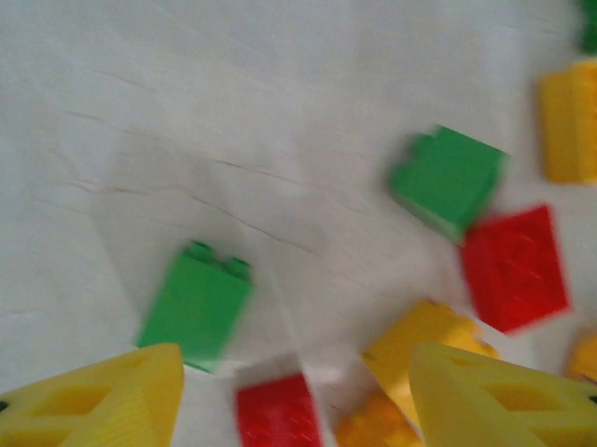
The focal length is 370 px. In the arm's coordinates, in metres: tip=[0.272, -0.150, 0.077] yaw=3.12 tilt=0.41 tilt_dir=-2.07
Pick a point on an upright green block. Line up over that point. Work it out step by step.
Upright green block: pixel (197, 302)
Where the gripper would land: (265, 295)
Error right in the image: about -0.027 m
Error up in the image: about 0.003 m
Image right, in the arm's axes = (cos(yaw), sin(yaw)) = (cos(3.12), sin(3.12)) = (-1.000, 0.022)
Image up, in the arm's axes = (-sin(yaw), cos(yaw)) = (-0.022, -1.000)
Move = error right * image right + error up * image up = -0.027 * (-1.000, 0.022) + 0.003 * (-0.022, -1.000) = (0.027, -0.004) m
New position = tip + move = (0.272, -0.150) + (0.027, -0.004) = (0.299, -0.154) m
Distance to move = sqrt(0.027^2 + (-0.004)^2) = 0.027 m
Lined up before moving (within 0.02 m)? 0.027 >= 0.02, so no
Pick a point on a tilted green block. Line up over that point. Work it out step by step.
Tilted green block: pixel (448, 179)
Where the gripper would land: (265, 295)
Error right in the image: about 0.065 m
Error up in the image: about 0.047 m
Image right, in the arm's axes = (cos(yaw), sin(yaw)) = (cos(3.12), sin(3.12)) = (-1.000, 0.022)
Image up, in the arm's axes = (-sin(yaw), cos(yaw)) = (-0.022, -1.000)
Move = error right * image right + error up * image up = 0.065 * (-1.000, 0.022) + 0.047 * (-0.022, -1.000) = (-0.066, -0.046) m
New position = tip + move = (0.272, -0.150) + (-0.066, -0.046) = (0.206, -0.196) m
Distance to move = sqrt((-0.066)^2 + (-0.046)^2) = 0.080 m
Lined up before moving (within 0.02 m)? 0.080 >= 0.02, so no
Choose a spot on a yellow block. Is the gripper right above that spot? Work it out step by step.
Yellow block: pixel (569, 121)
Where the gripper would land: (265, 295)
Error right in the image: about 0.123 m
Error up in the image: about 0.071 m
Image right, in the arm's axes = (cos(yaw), sin(yaw)) = (cos(3.12), sin(3.12)) = (-1.000, 0.022)
Image up, in the arm's axes = (-sin(yaw), cos(yaw)) = (-0.022, -1.000)
Move = error right * image right + error up * image up = 0.123 * (-1.000, 0.022) + 0.071 * (-0.022, -1.000) = (-0.125, -0.068) m
New position = tip + move = (0.272, -0.150) + (-0.125, -0.068) = (0.147, -0.218) m
Distance to move = sqrt((-0.125)^2 + (-0.068)^2) = 0.142 m
Lined up (within 0.02 m)? 0.142 >= 0.02, so no
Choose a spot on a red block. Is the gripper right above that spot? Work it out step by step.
Red block: pixel (515, 267)
Where the gripper would land: (265, 295)
Error right in the image: about 0.098 m
Error up in the image: about 0.012 m
Image right, in the arm's axes = (cos(yaw), sin(yaw)) = (cos(3.12), sin(3.12)) = (-1.000, 0.022)
Image up, in the arm's axes = (-sin(yaw), cos(yaw)) = (-0.022, -1.000)
Move = error right * image right + error up * image up = 0.098 * (-1.000, 0.022) + 0.012 * (-0.022, -1.000) = (-0.098, -0.010) m
New position = tip + move = (0.272, -0.150) + (-0.098, -0.010) = (0.174, -0.160) m
Distance to move = sqrt((-0.098)^2 + (-0.010)^2) = 0.099 m
Lined up (within 0.02 m)? 0.099 >= 0.02, so no
